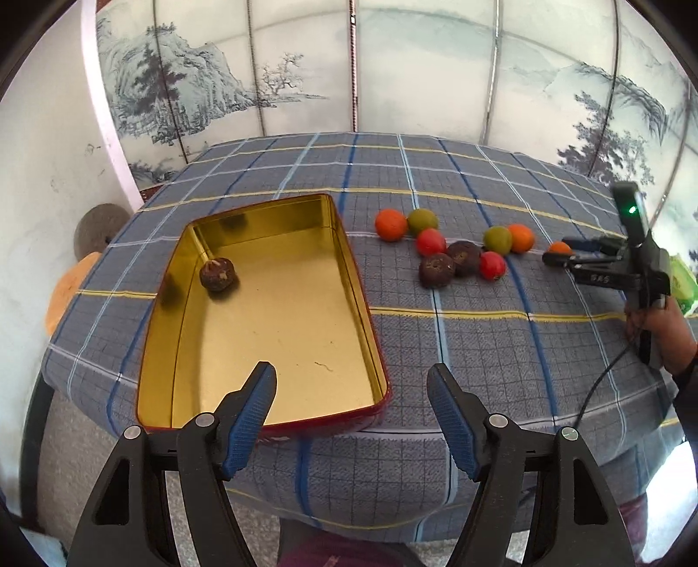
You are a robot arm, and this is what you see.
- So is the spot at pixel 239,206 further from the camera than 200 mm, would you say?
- Yes
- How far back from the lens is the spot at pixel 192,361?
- ~208 mm
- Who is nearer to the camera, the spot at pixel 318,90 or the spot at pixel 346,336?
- The spot at pixel 346,336
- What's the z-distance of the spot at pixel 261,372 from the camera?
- ~97 mm
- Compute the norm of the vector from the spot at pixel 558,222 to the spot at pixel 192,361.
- ~554 mm
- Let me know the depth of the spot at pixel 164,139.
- ~1019 mm
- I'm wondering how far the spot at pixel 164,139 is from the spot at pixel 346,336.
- ~1564 mm
